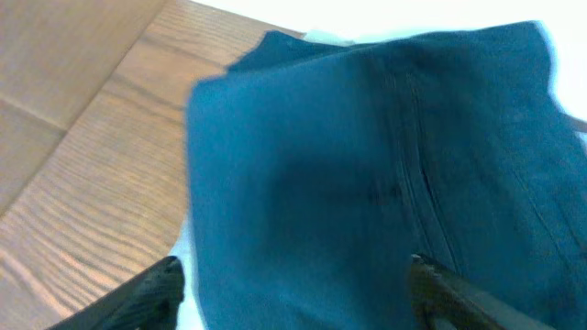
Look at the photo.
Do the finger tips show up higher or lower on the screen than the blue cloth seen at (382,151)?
lower
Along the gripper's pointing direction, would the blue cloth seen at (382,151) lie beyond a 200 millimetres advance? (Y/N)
N
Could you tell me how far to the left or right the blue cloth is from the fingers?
57 millimetres to the right
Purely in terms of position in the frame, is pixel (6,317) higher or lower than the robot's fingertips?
lower
